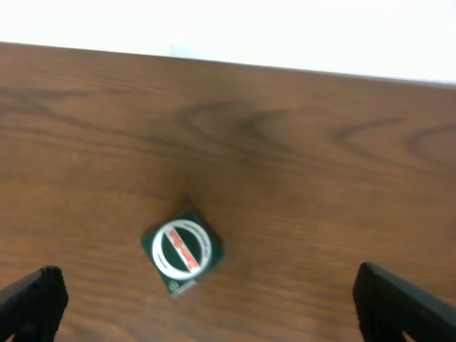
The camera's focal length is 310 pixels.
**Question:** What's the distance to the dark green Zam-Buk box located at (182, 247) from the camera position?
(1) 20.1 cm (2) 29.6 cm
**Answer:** 2

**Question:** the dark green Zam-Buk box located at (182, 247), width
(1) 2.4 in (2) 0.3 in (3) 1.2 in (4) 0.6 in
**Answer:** 1

